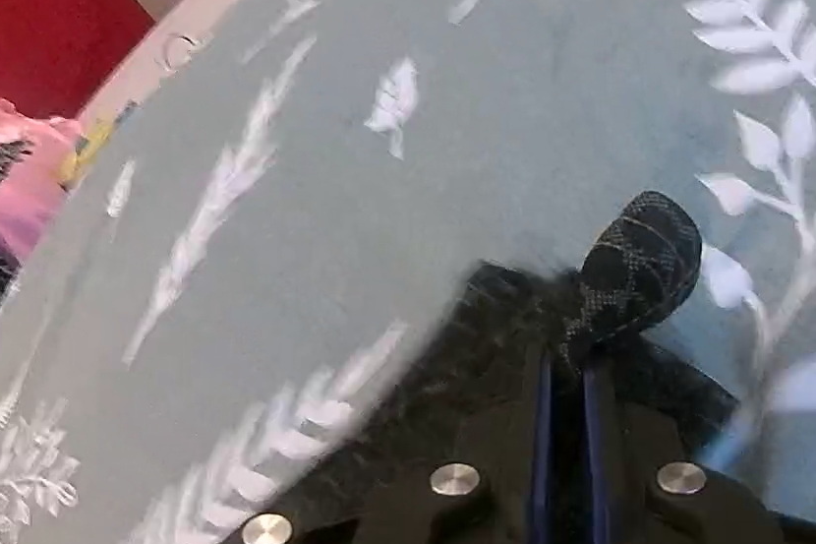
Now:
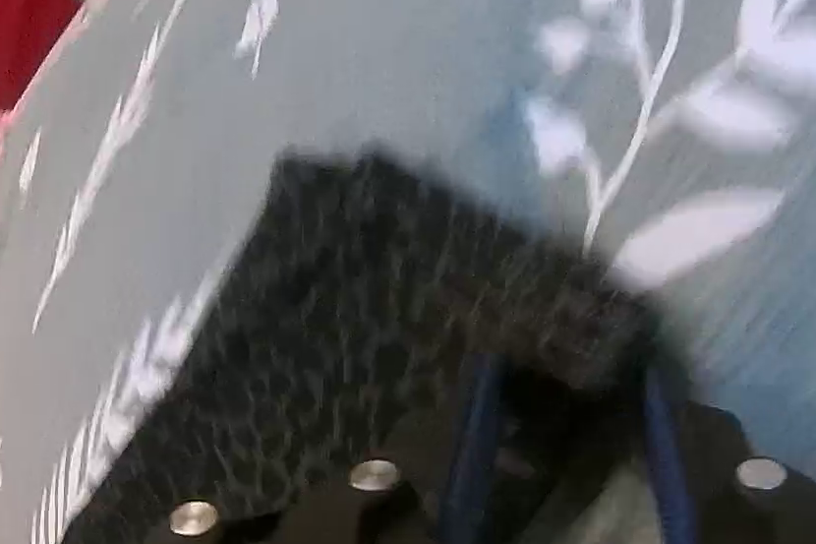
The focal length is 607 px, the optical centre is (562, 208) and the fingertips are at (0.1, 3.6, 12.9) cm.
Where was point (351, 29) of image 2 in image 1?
[507, 134]
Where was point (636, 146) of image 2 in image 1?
[796, 298]
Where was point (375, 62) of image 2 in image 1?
[539, 175]
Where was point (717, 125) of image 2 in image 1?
out of view
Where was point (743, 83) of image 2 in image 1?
out of view
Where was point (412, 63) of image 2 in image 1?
[580, 184]
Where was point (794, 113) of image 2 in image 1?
out of view
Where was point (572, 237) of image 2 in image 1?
[741, 369]
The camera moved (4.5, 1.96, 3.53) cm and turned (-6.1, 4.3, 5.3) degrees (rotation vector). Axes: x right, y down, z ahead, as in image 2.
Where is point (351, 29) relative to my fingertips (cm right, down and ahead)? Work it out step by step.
Same point in image 1: (507, 134)
Lens distortion: too large to triangulate
Depth ≈ 27.4 cm
Right of the camera ≈ -10.3 cm
Down from the camera ≈ -8.8 cm
From the fingertips = (right, down, depth) − fingertips = (-10.3, -8.8, 27.4) − (0.1, 3.6, 12.9) = (-10.4, -12.4, 14.5) cm
If I closed now, would that point be between the fingertips? no
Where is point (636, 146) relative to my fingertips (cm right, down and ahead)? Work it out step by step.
Same point in image 1: (796, 298)
Lens distortion: too large to triangulate
Depth ≈ 15.9 cm
Right of the camera = (x − centre x) × depth ÷ focal length = (636 − 562) × 15.9 ÷ 607 = 1.9 cm
Down from the camera = (y − centre y) × depth ÷ focal length = (146 − 208) × 15.9 ÷ 607 = -1.6 cm
From the fingertips = (right, down, depth) − fingertips = (1.9, -1.6, 15.9) − (0.1, 3.6, 12.9) = (1.8, -5.2, 3.0) cm
If I closed now, would that point be between the fingertips? no
